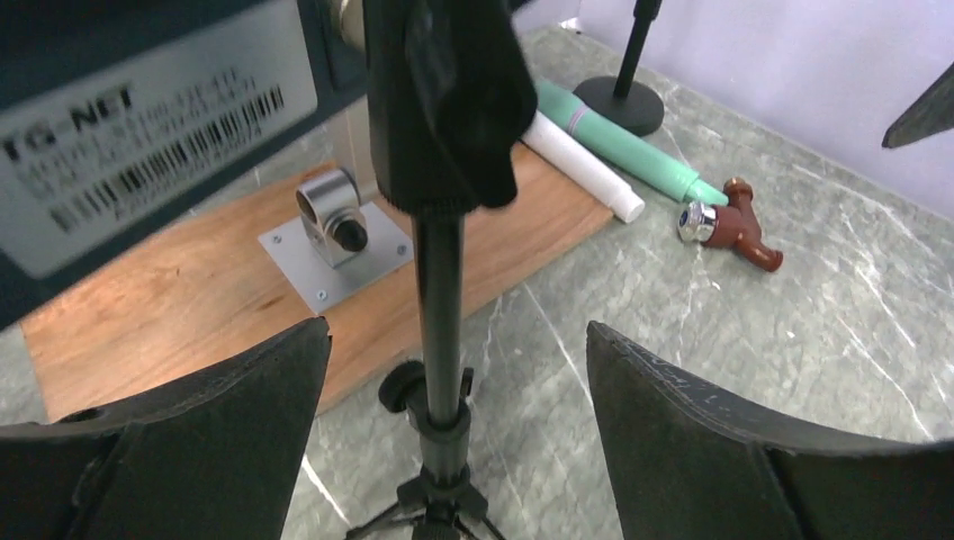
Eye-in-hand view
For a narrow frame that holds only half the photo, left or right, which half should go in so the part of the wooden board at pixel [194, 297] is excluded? Right
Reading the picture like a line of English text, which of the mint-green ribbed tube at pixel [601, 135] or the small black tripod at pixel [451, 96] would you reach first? The small black tripod
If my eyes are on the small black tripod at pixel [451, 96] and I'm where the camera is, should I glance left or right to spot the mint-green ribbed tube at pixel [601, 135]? Right
